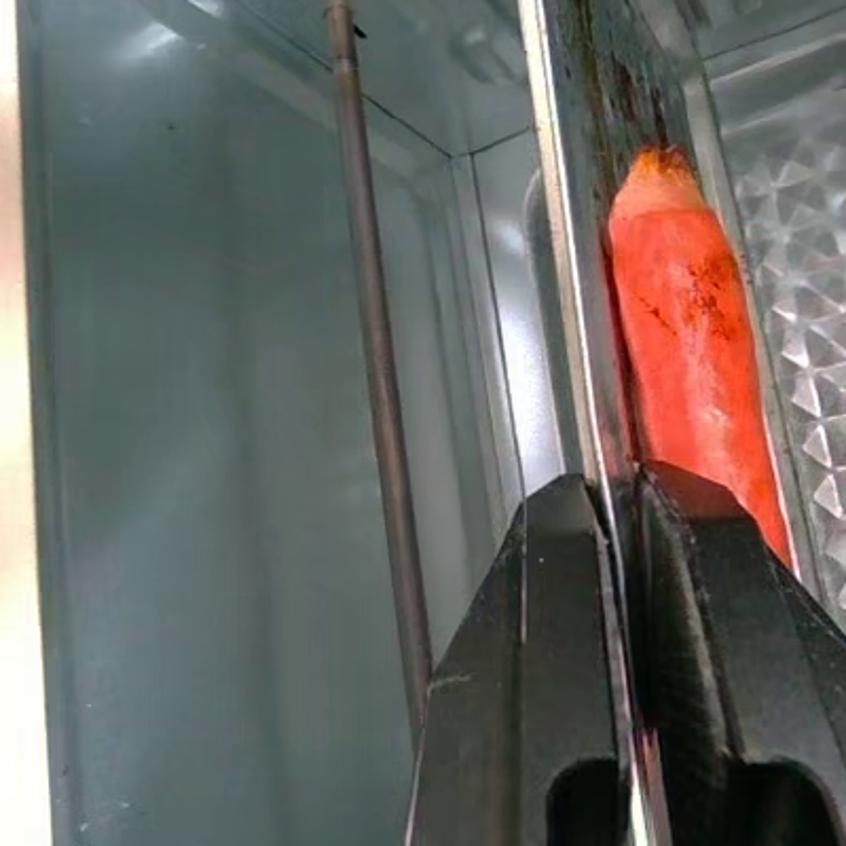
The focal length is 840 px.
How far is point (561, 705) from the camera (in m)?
0.062
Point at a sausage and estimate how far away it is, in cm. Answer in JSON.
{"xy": [692, 350], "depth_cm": 10.2}
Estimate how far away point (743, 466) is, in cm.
10.4
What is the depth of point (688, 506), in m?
0.082
